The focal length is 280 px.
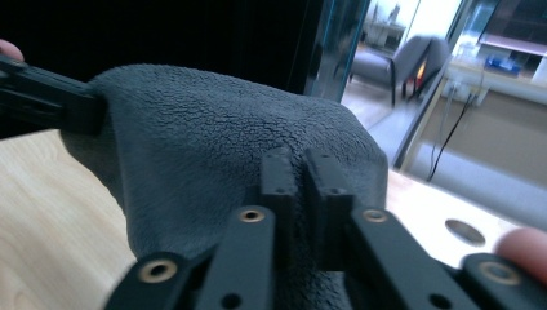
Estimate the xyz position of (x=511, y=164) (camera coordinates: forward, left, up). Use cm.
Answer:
(130.7, -112.1, -4.7)

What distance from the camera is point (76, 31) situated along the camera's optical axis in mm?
791

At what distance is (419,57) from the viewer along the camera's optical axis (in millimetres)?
2036

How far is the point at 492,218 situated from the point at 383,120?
2.302m

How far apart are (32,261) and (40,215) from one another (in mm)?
60

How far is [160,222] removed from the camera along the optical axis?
11.1 centimetres

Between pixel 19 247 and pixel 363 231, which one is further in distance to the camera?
pixel 19 247

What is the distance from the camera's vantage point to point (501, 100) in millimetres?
1259

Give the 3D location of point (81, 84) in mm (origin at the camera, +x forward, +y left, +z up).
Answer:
(144, 99, 36)

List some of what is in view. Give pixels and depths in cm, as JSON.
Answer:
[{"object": "cloth", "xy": [213, 147], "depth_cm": 10.6}, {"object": "fleece", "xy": [303, 175], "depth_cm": 9.3}]

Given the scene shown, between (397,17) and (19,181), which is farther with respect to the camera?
(397,17)

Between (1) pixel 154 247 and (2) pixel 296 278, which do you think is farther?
(1) pixel 154 247

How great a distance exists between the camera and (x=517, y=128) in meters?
1.252

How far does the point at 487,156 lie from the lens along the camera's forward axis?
1.361 metres

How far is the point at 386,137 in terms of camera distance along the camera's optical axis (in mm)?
2244

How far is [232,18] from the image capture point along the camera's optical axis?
1.199m

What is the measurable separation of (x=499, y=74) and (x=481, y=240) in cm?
129.3

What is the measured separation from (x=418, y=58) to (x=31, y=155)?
228.2 centimetres
